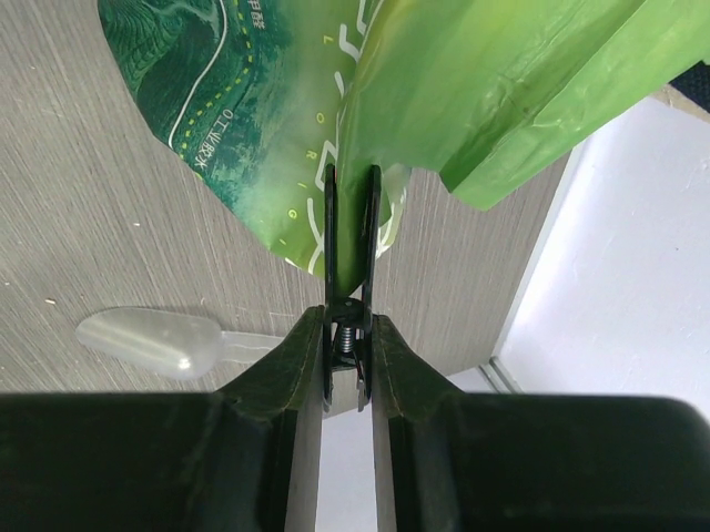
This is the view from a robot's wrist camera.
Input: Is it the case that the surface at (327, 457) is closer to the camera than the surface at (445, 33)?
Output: no
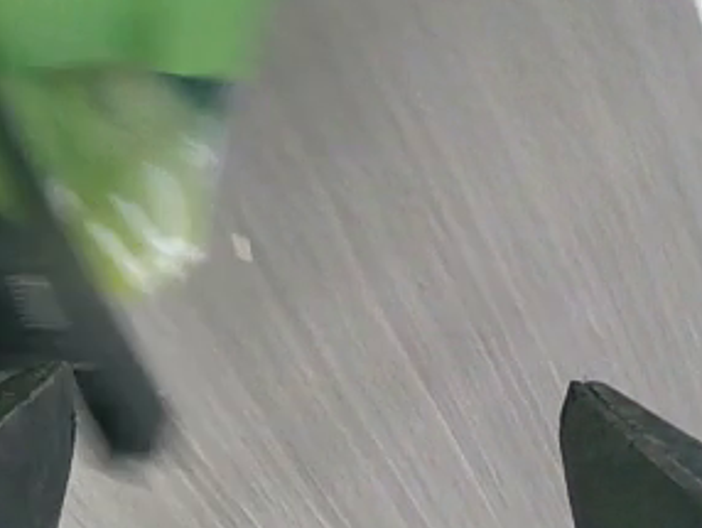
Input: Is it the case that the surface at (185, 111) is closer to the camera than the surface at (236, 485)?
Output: yes
